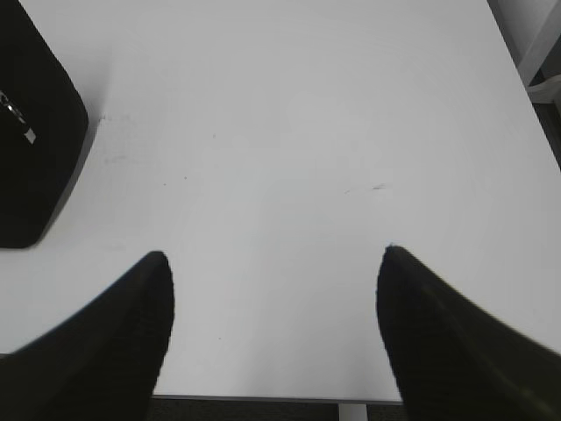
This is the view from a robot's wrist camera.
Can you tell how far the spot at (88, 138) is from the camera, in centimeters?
44.1 cm.
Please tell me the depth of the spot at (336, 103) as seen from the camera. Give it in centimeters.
46.6 cm.
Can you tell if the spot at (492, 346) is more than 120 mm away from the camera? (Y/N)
N.
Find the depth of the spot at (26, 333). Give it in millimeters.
334 mm.
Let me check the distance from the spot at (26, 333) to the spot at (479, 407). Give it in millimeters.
358 mm.
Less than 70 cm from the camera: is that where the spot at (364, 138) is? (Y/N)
Y.
